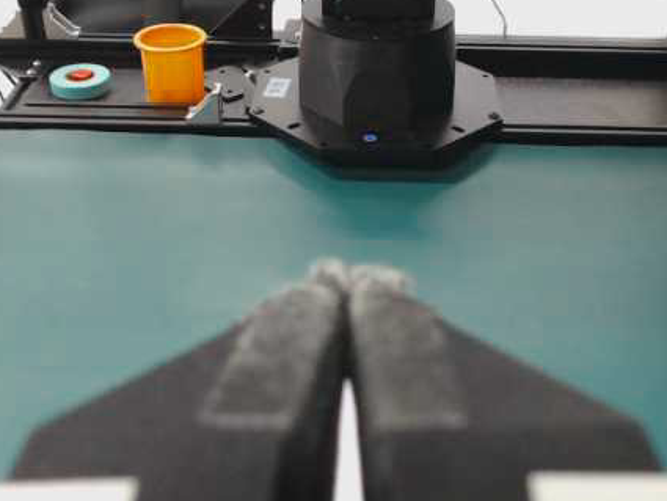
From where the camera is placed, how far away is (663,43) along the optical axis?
39.21 inches

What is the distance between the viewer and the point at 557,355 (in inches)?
23.73

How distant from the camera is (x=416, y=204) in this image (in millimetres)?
763

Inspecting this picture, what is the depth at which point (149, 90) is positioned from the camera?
903 millimetres

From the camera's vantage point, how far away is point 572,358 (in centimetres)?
60.1

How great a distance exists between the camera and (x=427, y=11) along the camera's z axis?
76.8cm

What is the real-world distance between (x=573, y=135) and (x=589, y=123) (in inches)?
1.42

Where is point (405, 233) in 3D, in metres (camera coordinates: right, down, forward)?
(0.052, -0.012, 0.728)

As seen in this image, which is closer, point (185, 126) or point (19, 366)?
point (19, 366)

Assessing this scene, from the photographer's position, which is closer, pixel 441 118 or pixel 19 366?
pixel 19 366

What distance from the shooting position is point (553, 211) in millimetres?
756

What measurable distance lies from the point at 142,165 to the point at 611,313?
389mm

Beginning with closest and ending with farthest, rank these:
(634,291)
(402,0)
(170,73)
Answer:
1. (634,291)
2. (402,0)
3. (170,73)

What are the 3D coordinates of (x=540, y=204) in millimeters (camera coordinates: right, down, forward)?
(156, -34, 763)

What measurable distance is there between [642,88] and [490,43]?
0.152 m

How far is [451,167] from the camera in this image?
0.815 m

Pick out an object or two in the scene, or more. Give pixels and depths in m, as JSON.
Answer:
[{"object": "orange cup", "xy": [171, 62], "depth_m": 0.877}]

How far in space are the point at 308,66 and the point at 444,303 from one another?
0.264 metres
